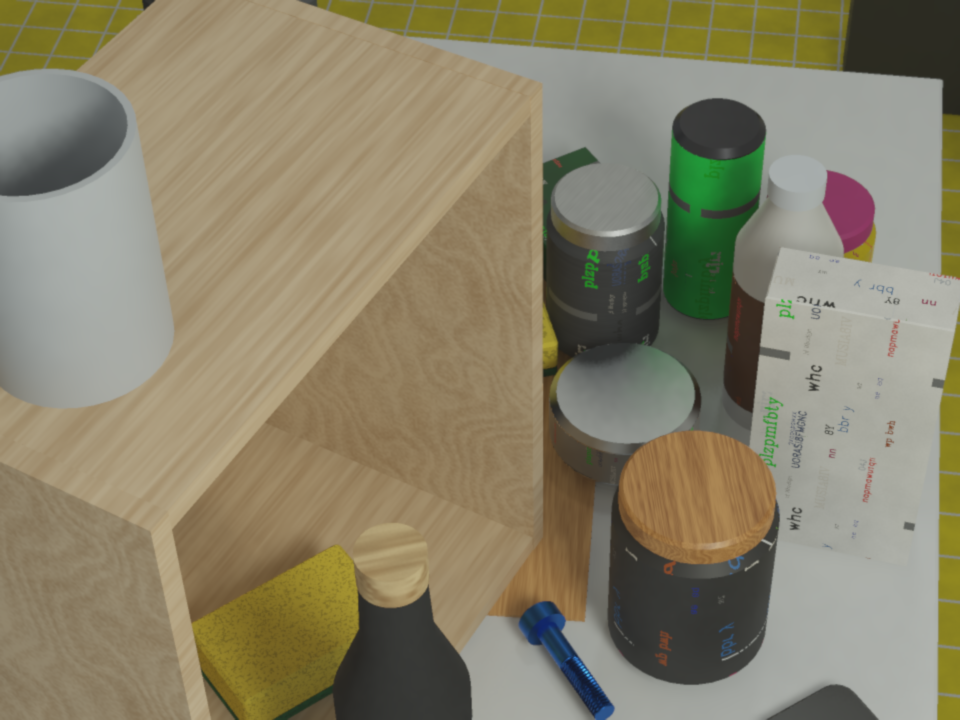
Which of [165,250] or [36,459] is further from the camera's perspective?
[165,250]

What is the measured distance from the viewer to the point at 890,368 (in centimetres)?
99.7

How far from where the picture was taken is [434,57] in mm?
905

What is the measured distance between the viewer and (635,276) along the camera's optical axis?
3.775 ft

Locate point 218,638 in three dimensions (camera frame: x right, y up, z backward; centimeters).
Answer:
(-13.0, -13.9, -101.9)

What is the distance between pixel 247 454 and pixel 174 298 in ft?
1.160

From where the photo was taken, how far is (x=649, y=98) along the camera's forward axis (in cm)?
137.9

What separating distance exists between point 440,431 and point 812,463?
19.5 cm

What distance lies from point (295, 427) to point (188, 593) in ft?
0.399

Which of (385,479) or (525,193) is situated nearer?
(525,193)

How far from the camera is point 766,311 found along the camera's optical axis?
3.258 ft

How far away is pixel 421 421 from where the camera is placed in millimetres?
1084

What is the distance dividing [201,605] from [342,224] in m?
0.319

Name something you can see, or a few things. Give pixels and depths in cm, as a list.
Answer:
- jar (692, 557): 97.1 cm
- bolt (549, 634): 105.0 cm

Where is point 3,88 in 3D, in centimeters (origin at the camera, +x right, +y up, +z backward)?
(-17.2, 9.8, -73.7)

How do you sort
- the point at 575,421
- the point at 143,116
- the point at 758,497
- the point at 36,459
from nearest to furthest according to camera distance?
the point at 36,459
the point at 143,116
the point at 758,497
the point at 575,421

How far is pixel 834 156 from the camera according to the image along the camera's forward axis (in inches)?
52.49

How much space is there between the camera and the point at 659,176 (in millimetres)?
1323
